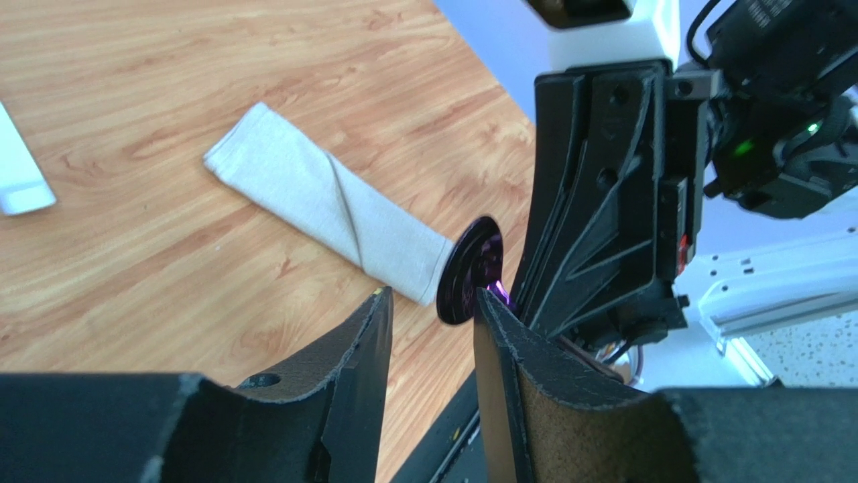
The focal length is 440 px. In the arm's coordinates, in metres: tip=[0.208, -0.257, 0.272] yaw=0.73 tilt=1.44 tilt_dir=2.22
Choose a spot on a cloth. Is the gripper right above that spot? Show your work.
Cloth: pixel (266, 159)
Where the gripper would land: (267, 417)
Offset right in the image ~ -0.052 m
Offset up in the image ~ 0.224 m
Image right, in the arm's axes = (cos(yaw), sin(yaw)) = (cos(0.73), sin(0.73)) = (0.745, 0.667)
Image up, in the arm's axes = (-sin(yaw), cos(yaw)) = (-0.667, 0.745)
Move = offset right * image right + offset up * image up = -0.052 * (0.745, 0.667) + 0.224 * (-0.667, 0.745) = (-0.188, 0.132) m
New position = tip + move = (0.208, -0.257) + (-0.188, 0.132) = (0.020, -0.125) m
Length of the move = sqrt((-0.188)**2 + 0.132**2) = 0.230 m
Lined up (within 0.02 m)? 0.230 >= 0.02, so no
